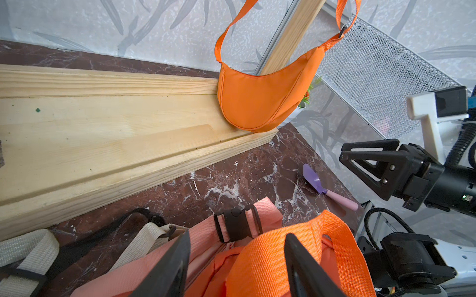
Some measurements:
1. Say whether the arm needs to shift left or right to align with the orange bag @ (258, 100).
Right
